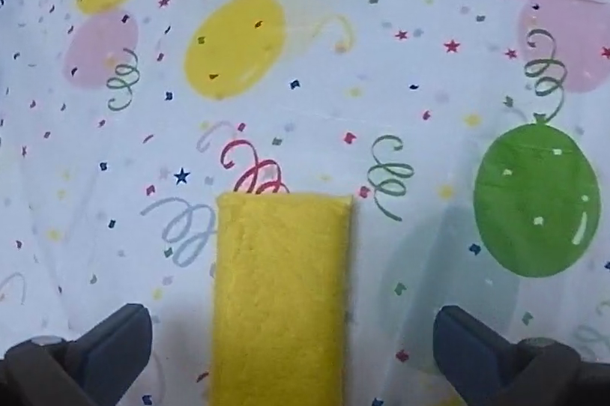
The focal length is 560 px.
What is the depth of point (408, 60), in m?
0.19
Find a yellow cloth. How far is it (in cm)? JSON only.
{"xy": [276, 398], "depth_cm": 14.5}
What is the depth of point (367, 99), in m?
0.19
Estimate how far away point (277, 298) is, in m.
0.15
